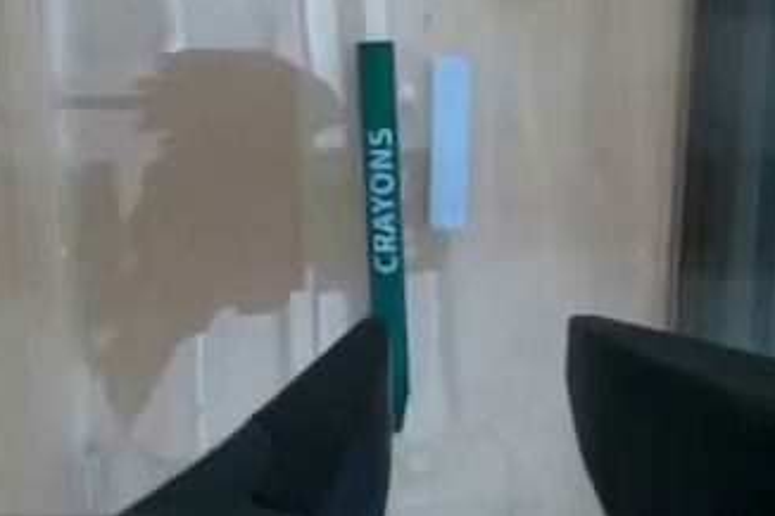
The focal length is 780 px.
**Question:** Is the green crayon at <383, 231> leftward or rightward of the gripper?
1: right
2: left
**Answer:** 2: left

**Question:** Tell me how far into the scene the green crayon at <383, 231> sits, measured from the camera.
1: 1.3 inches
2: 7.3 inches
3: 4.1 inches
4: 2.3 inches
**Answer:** 2: 7.3 inches

